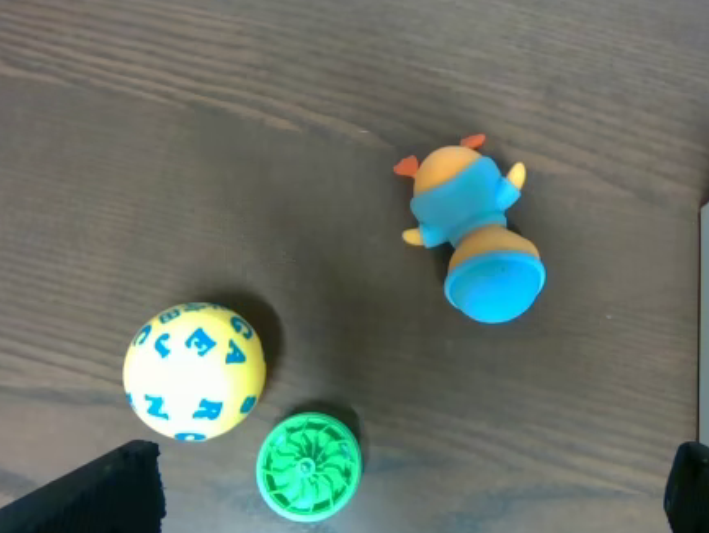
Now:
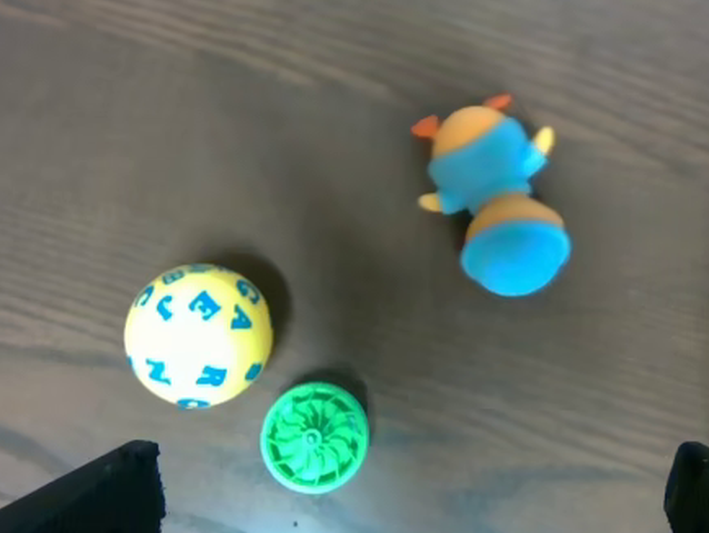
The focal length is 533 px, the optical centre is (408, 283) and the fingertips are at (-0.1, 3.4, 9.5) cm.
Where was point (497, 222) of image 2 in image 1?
[476, 254]
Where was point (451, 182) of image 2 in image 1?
[432, 217]
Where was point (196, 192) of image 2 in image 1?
[190, 235]
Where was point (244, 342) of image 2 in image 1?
[238, 376]
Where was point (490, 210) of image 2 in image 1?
[469, 242]
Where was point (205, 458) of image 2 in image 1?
[201, 491]
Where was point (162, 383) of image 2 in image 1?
[160, 418]
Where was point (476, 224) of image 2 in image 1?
[456, 256]
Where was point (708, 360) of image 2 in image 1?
[685, 378]
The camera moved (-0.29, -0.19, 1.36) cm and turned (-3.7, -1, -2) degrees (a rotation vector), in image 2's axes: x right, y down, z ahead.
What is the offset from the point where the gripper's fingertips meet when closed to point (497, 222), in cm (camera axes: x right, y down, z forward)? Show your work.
Match in image 1: (476, 254)
Lens distortion: small
Without the rotation = (476, 254) rotated by (3.7, 1, 2) degrees = (487, 222)
Shift in x = 487 − 497 = -10 px
Pixels from centre = 487 − 408 = 79 px
Depth = (focal length × move right − pixels from centre × move ahead) / shift = (533 × (-0.29) − 79 × 1.36) / (-10) = (-154.57 − 107.44) / (-10) = -262.01 / (-10) = 26.2 cm
Right of the camera = (x − centre x) × depth / focal length = (497 − 408) × 26.2 / 533 = 4.4 cm
Down from the camera = (y − centre y) × depth / focal length = (222 − 283) × 26.2 / 533 = -3.0 cm
From the fingertips = (right, down, depth) − fingertips = (4.4, -3.0, 26.2) − (-0.1, 3.4, 9.5) = (4.5, -6.4, 16.7) cm
Between the fingers? no
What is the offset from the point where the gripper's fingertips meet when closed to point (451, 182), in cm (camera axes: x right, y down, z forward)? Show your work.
Match in image 1: (432, 217)
Lens distortion: small
Without the rotation = (432, 217) rotated by (3.7, 1, 2) degrees = (445, 183)
Shift in x = 445 − 451 = -6 px, too small to triangulate
Estimated depth ≈ 28.2 cm
Right of the camera = (x − centre x) × depth / focal length = (451 − 408) × 28.2 / 533 = 2.3 cm
Down from the camera = (y − centre y) × depth / focal length = (182 − 283) × 28.2 / 533 = -5.3 cm
From the fingertips = (right, down, depth) − fingertips = (2.3, -5.3, 28.2) − (-0.1, 3.4, 9.5) = (2.4, -8.7, 18.7) cm
Between the fingers? no
